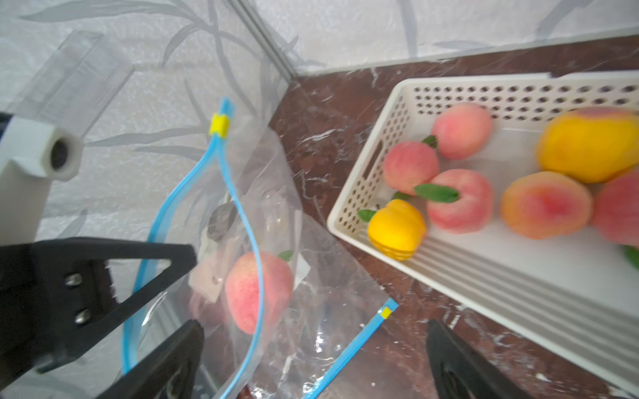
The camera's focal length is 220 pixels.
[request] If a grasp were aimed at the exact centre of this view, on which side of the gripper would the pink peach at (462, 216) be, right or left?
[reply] right
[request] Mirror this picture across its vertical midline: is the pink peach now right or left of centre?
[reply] left
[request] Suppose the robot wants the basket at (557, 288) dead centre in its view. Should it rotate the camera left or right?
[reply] right
